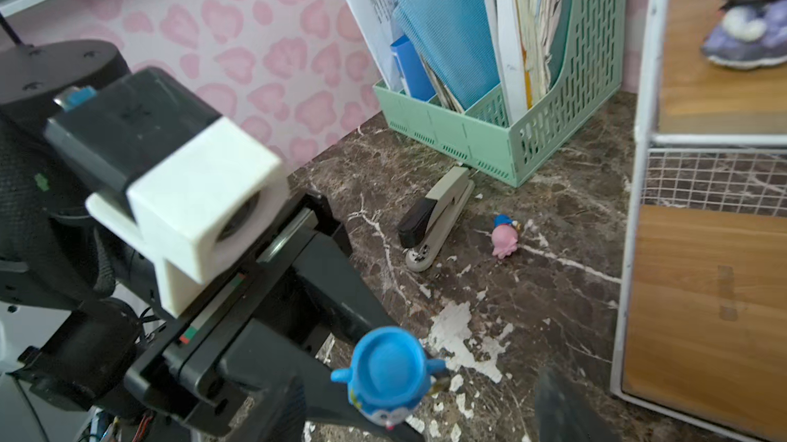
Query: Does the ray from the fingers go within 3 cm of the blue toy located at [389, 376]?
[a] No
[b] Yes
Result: [b]
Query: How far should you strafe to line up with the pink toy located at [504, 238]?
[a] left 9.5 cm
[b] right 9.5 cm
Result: [b]
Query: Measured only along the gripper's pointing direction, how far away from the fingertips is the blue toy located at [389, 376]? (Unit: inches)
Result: 0.5 in
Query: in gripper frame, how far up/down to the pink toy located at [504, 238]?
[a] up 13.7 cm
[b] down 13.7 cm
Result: [b]
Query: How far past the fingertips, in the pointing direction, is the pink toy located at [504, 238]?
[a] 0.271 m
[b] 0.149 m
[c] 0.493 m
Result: [a]
